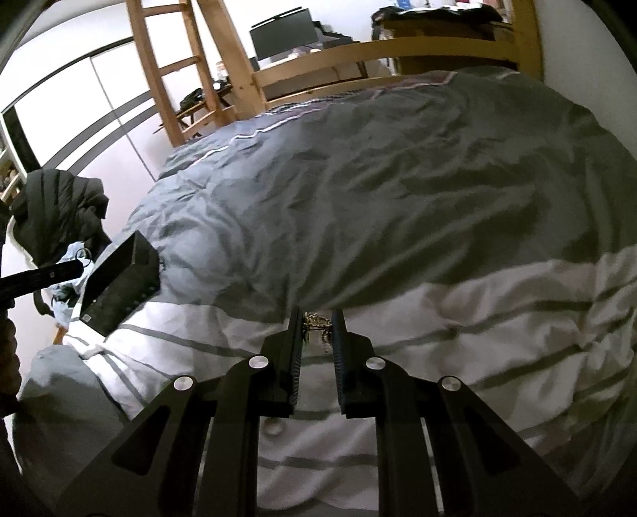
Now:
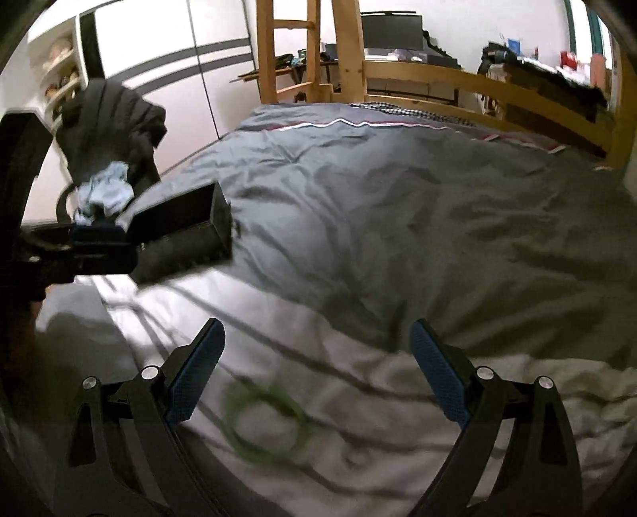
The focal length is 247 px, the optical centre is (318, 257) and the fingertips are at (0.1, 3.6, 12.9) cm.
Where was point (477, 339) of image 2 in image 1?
[363, 284]
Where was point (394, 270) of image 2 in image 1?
[277, 249]
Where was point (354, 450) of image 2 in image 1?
[268, 423]
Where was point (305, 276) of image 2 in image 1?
[205, 281]
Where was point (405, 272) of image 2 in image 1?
[287, 247]
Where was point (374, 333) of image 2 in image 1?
[265, 309]
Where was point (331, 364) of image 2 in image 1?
[229, 347]
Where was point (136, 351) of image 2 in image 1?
[106, 385]
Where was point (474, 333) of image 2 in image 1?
[360, 280]
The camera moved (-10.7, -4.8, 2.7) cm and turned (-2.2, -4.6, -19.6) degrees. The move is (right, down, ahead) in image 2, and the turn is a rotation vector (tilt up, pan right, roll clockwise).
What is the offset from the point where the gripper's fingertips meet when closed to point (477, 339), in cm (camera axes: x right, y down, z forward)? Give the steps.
Same point in image 1: (363, 284)
Lens distortion: too large to triangulate
Depth ≈ 20.0 cm
Right of the camera ≈ 15.9 cm
Down from the camera ≈ 8.2 cm
Offset = (right, down, depth) − fingertips = (15.9, 8.2, 20.0) − (0.1, 3.6, 12.9) = (15.8, 4.6, 7.1) cm
If I closed now, would that point be between the fingertips? no
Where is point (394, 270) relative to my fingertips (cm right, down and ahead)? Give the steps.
Same point in image 1: (277, 249)
Lens distortion: small
Without the rotation = (277, 249) rotated by (2.2, 4.6, 19.6) degrees = (303, 230)
Parallax in x = 303 − 394 = -91 px
Pixels from centre = 303 − 318 = -15 px
Depth = (focal length × move right − pixels from centre × move ahead) / parallax = (247 × (-10.7) − (-15) × 2.7) / (-91) = (-2642.9 − (-40.5)) / (-91) = -2602.4 / (-91) = 28.6 cm
Right of the camera ≈ 9.1 cm
Down from the camera ≈ 1.6 cm
Offset = (right, down, depth) − fingertips = (9.1, 1.6, 28.6) − (0.1, 3.6, 12.9) = (9.0, -2.0, 15.7) cm
If I closed now, would that point be between the fingertips? no
